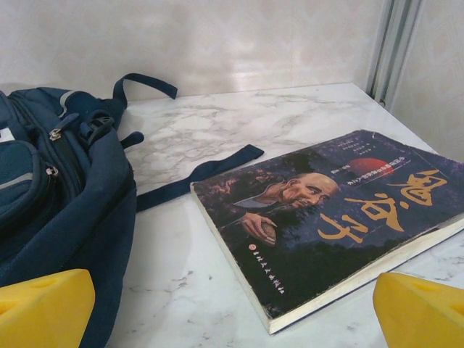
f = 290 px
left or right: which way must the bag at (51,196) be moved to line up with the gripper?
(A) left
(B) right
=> B
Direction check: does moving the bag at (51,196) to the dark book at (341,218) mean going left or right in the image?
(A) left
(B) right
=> B
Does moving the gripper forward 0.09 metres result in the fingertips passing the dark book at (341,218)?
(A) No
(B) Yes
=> A
